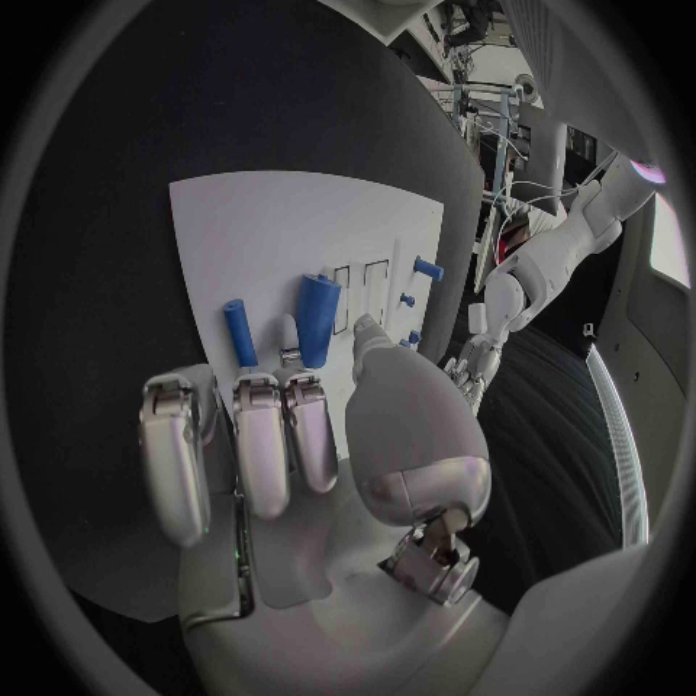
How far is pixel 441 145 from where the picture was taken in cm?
24.2

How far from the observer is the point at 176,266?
0.092 m

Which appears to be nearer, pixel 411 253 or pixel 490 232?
pixel 411 253

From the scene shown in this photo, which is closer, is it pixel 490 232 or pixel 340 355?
pixel 340 355

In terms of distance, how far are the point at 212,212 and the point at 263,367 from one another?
10.8 centimetres

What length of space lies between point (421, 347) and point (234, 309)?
0.472 m

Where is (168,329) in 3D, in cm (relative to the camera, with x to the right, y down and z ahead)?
(-11.8, -1.0, 10.0)

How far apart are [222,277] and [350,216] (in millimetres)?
124

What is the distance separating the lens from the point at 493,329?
0.324 m

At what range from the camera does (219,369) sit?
0.442 feet

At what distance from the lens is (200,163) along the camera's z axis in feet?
0.258

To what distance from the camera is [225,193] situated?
0.097 meters

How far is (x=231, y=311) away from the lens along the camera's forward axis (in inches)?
4.55

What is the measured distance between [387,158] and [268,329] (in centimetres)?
19.8

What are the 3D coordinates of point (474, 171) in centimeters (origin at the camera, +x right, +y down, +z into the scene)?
(36.9, -39.5, 38.8)

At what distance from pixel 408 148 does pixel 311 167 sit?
0.512 ft

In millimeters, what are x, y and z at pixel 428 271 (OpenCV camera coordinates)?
(127, -90, 267)

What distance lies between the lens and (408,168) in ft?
0.684

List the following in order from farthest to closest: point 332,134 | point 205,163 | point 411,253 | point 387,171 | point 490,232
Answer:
point 490,232 → point 411,253 → point 387,171 → point 332,134 → point 205,163

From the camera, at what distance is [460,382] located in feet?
1.209

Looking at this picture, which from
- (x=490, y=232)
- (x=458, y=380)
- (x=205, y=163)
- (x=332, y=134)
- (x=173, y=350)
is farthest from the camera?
(x=490, y=232)

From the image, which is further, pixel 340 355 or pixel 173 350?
pixel 340 355

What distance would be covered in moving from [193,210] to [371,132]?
0.577 ft
